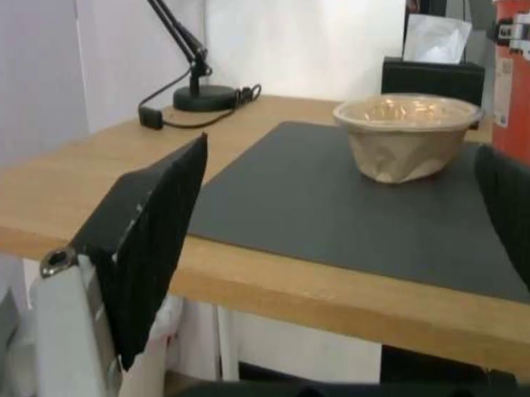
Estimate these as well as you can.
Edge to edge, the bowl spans 0.157m.
